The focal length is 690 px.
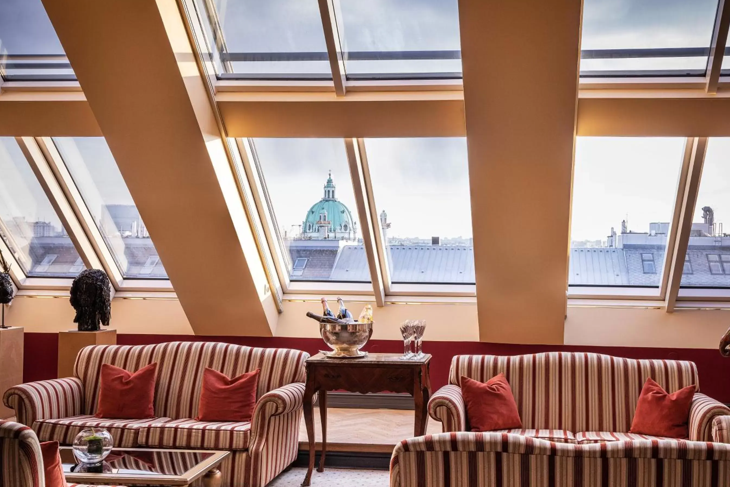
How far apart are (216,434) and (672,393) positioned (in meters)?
2.76

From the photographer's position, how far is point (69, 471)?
3323 millimetres

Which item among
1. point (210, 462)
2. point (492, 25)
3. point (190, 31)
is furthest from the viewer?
point (190, 31)

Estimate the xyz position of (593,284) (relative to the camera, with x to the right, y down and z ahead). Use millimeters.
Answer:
(2115, 377, 6396)

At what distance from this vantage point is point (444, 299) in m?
6.71

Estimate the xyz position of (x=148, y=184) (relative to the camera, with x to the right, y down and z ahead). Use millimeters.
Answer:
(-1720, -467, 5550)

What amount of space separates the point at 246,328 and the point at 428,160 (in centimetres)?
246

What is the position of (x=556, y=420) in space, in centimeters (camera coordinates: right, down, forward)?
(119, 110, 430)

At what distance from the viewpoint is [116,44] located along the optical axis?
4.66 metres

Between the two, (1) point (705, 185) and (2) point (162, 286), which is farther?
(2) point (162, 286)

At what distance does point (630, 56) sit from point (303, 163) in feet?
8.95

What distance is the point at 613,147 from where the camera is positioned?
5457 mm

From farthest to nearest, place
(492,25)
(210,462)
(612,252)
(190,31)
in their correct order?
(612,252), (190,31), (492,25), (210,462)

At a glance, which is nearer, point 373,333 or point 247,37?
point 247,37

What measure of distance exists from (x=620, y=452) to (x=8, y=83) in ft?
17.5

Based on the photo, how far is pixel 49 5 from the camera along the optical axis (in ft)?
15.0

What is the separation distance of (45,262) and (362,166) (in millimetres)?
3721

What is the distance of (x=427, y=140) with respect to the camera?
5684 mm

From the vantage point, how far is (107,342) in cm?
591

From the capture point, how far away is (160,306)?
714 cm

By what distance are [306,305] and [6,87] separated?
321cm

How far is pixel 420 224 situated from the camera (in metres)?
6.30
